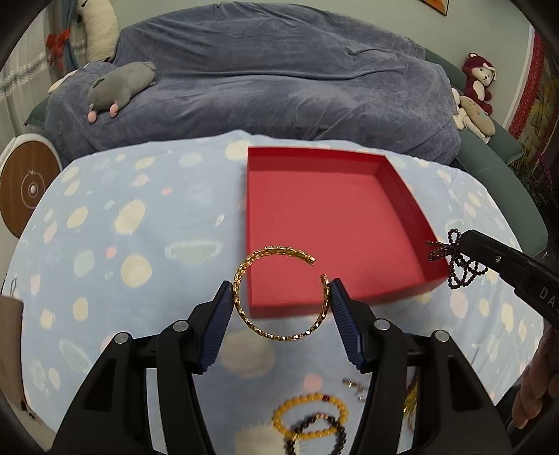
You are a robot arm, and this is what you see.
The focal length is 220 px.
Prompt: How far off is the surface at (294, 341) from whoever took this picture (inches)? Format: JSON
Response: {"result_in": 7.6}

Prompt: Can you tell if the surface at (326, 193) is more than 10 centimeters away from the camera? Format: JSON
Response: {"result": true}

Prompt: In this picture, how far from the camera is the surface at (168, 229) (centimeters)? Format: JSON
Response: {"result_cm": 26.1}

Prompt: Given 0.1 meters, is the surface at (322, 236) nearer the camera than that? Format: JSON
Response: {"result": false}

